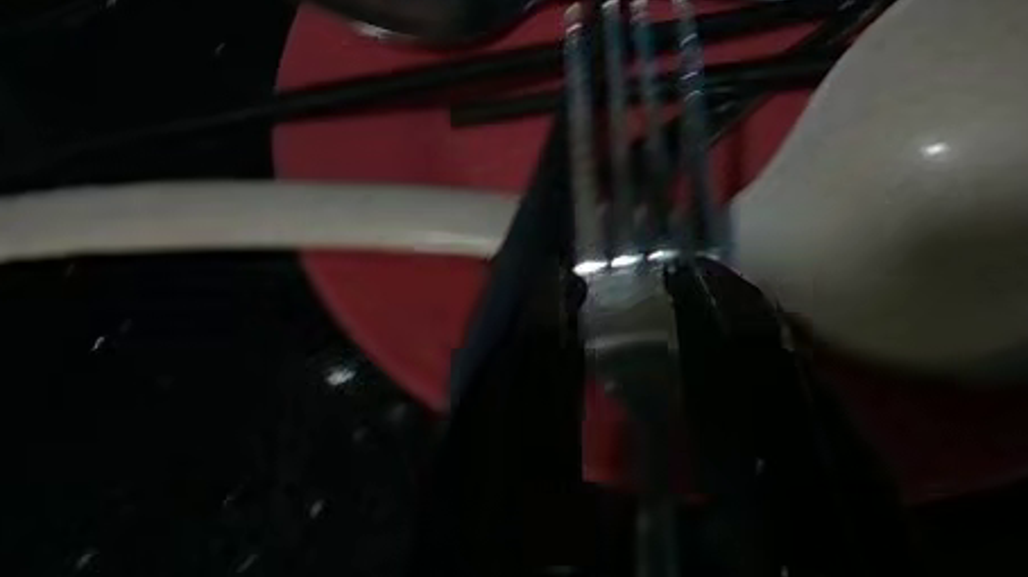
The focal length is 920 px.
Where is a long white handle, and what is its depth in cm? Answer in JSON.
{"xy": [143, 218], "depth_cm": 18.5}
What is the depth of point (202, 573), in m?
0.163
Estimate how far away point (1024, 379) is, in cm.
12.1
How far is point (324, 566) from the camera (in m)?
0.159
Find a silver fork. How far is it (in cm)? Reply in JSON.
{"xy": [630, 240], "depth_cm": 12.4}
